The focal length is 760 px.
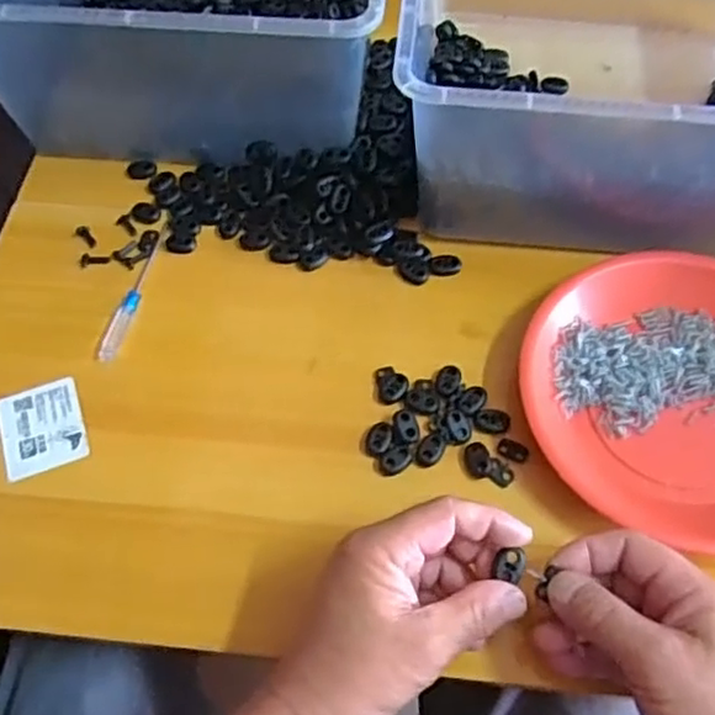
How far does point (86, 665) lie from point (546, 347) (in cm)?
33.7

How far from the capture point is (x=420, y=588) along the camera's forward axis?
0.40 metres

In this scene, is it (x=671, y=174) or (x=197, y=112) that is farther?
(x=197, y=112)

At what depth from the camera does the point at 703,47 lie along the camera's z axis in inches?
25.18

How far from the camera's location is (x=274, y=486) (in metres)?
0.45

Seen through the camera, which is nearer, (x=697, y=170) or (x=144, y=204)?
(x=697, y=170)

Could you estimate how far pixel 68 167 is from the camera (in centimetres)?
57.7

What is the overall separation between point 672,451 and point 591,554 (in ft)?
0.35

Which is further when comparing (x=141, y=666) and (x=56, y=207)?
(x=56, y=207)

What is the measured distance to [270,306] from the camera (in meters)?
0.52

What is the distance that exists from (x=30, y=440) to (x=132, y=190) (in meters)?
0.21

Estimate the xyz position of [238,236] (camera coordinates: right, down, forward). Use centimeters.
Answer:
(-8.5, -8.7, 54.2)

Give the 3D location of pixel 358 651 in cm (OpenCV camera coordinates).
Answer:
(0.0, 12.8, 33.2)

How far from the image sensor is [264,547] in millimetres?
437

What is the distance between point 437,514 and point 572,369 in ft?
0.52

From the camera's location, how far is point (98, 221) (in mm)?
555

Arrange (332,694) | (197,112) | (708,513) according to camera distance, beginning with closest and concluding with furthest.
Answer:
(332,694) → (708,513) → (197,112)

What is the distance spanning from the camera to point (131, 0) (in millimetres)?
634

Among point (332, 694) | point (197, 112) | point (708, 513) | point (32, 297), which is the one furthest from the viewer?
point (197, 112)

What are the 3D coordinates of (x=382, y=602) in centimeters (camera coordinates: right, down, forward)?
(1.1, 11.0, 34.1)

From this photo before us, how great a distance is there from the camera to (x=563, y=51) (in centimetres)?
63.6

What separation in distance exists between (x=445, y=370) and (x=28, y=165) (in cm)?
36.4

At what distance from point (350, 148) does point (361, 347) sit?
0.490ft
